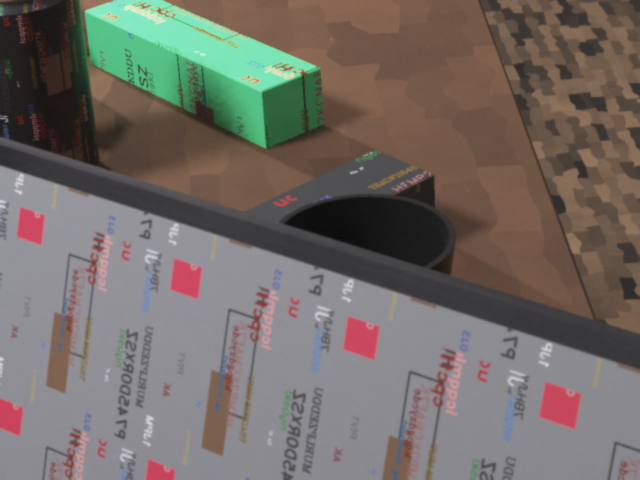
Any idea how far the box located at (207, 69) is from the point at (70, 290)? Tell me briefly.
Answer:
~18.5 inches
Find the depth of the box located at (207, 69). Answer in a sentence.
Answer:
I'd estimate 46.7 inches.
What depth does the camera see the point at (11, 373) at? Tell me briefly.
Answer:
29.8 inches, roughly.
Looking at this photo, is the point at (486, 128) farther from the camera than the point at (441, 436)? (Y/N)
Answer:
Y
Given the point at (541, 466) and the point at (260, 1), return the one closer to the camera. Tell me briefly.
Answer:
Going with the point at (541, 466).
What is the distance between the camera and the point at (523, 343)? Tell me briefly.
Answer:
Maybe 24.5 inches.
